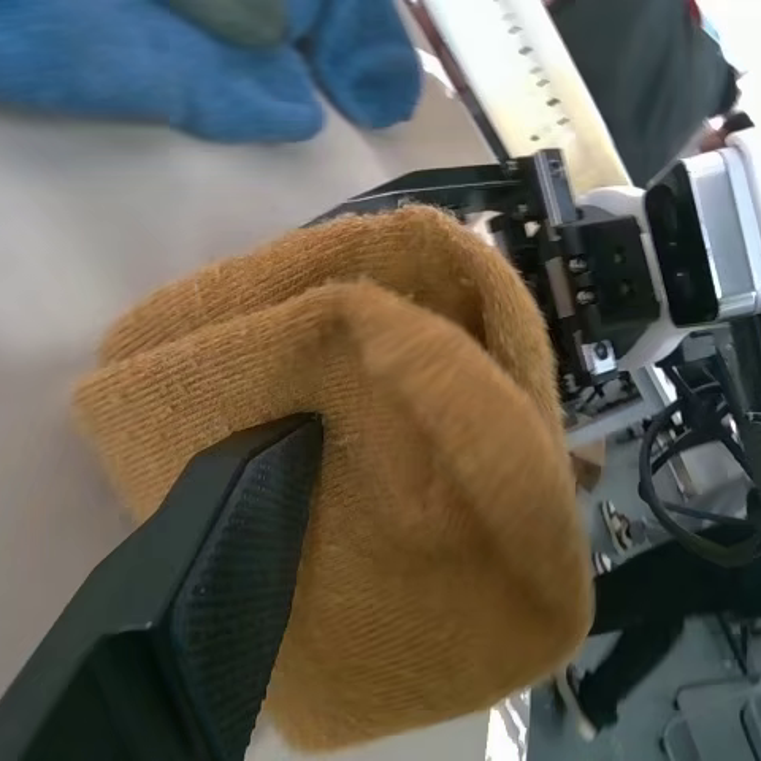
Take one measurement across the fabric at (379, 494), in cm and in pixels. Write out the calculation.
Actual span ≈ 8.5 cm
Edge pixels: (248, 257), (494, 701)
Span in pixels = √((494 - 248)² + (701 - 257)²) = 508 px
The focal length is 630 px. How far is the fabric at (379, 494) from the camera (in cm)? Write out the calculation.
Depth = focal length × actual span / span in pixels = 630 × 8.5 / 508 = 10.5 cm
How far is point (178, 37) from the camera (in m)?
0.180
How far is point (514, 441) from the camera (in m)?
0.087
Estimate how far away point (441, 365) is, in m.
0.089
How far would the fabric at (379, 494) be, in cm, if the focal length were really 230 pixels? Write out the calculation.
Depth = focal length × actual span / span in pixels = 230 × 8.5 / 508 = 3.8 cm
